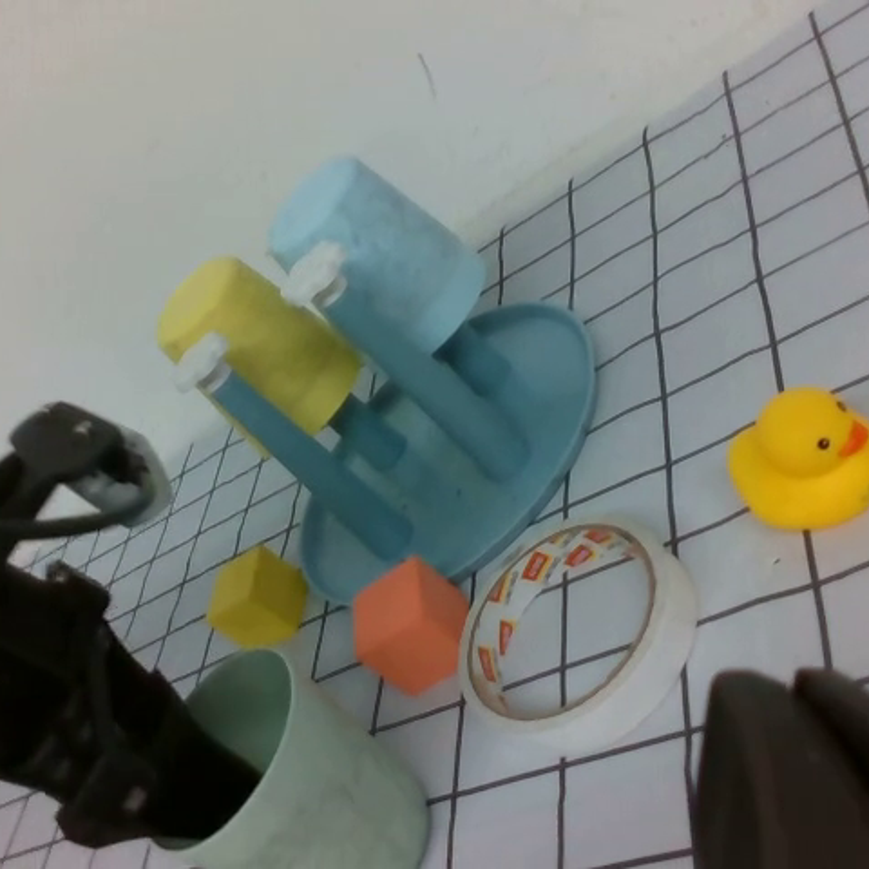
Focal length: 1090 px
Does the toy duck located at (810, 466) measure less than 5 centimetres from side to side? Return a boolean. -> True
